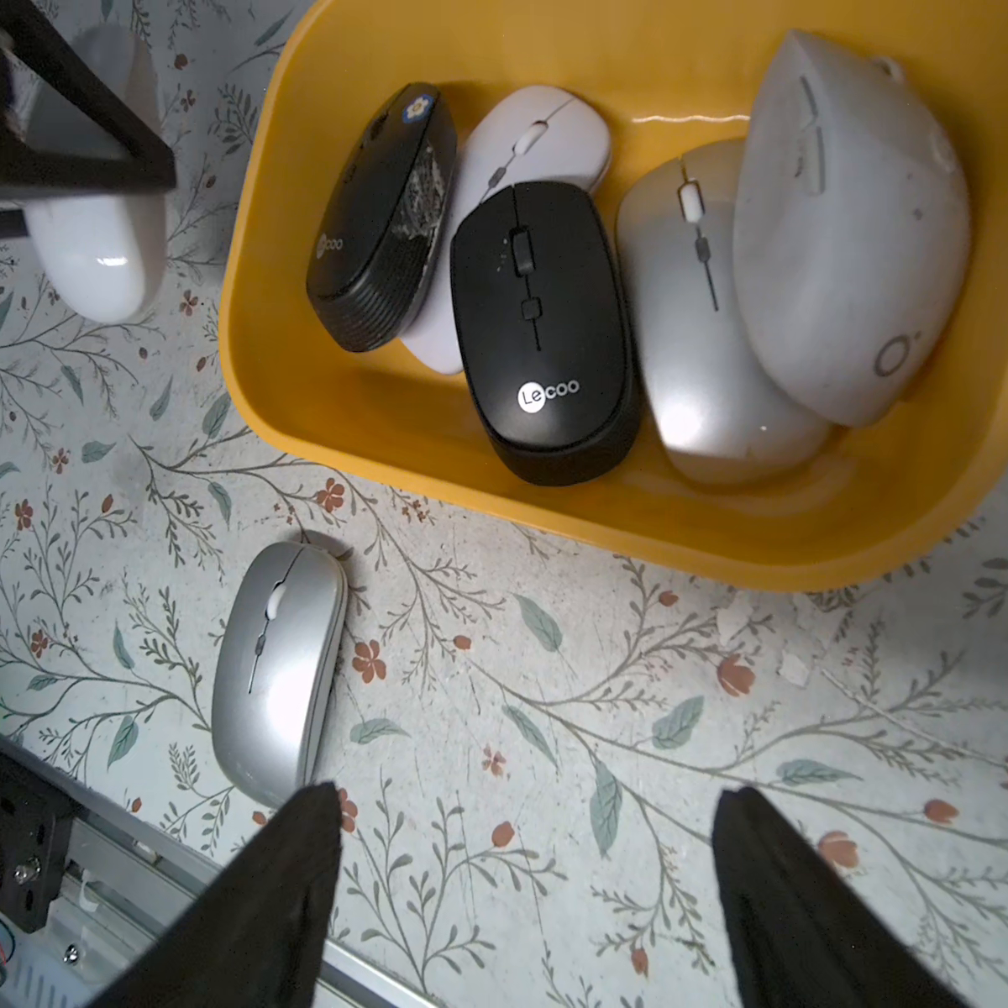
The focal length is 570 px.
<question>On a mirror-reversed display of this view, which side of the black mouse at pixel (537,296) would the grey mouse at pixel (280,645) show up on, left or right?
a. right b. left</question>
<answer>a. right</answer>
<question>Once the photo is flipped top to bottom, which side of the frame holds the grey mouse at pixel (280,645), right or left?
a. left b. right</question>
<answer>a. left</answer>
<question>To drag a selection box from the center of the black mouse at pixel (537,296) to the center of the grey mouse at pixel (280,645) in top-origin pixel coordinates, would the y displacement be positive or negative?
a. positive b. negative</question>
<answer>a. positive</answer>
